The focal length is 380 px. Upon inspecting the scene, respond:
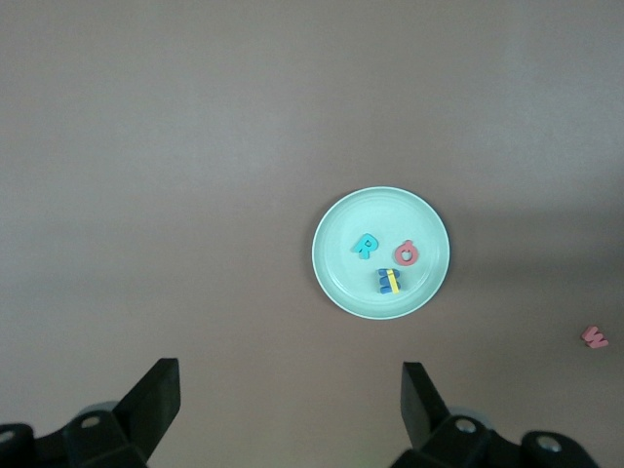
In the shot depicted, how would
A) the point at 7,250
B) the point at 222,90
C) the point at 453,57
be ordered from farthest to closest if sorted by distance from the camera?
the point at 7,250
the point at 222,90
the point at 453,57

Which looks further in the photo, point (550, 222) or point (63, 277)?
point (63, 277)

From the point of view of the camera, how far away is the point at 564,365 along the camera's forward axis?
0.585 metres

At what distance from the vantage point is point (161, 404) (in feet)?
0.436

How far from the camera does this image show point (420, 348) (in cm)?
59.9

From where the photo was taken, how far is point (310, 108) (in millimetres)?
549

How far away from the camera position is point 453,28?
51.5 cm

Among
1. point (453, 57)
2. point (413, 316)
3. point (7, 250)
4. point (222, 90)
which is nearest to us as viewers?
point (453, 57)

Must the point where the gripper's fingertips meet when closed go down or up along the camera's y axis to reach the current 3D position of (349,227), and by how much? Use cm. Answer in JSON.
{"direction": "up", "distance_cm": 7.8}

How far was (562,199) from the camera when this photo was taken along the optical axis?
0.541 meters

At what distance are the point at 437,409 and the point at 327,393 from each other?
1.810ft

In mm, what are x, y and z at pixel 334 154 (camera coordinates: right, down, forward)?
(29, -123, 558)

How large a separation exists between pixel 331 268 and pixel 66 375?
51.2 cm

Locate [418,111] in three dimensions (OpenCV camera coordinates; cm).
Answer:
(14.8, -18.0, 53.8)

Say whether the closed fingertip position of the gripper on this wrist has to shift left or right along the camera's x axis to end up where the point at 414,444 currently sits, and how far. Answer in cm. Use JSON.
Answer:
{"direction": "right", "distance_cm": 4.4}

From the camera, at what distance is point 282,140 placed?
1.840 ft

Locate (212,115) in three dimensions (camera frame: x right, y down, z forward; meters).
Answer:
(-0.154, -0.183, 0.563)

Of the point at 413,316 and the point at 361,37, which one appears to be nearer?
the point at 361,37

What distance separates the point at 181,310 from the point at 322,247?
26.0 centimetres

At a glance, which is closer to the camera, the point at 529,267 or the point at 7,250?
the point at 529,267

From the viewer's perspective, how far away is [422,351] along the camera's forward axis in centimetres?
60.0

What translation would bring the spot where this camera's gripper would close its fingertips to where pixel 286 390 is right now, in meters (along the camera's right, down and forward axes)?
(-0.038, 0.194, 0.468)

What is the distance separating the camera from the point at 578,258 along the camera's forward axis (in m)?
0.554

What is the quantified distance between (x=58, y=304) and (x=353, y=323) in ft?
1.650

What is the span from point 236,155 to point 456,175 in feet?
1.075

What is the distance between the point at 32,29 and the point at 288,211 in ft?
1.538

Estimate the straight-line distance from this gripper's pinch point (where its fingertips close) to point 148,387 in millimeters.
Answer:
61
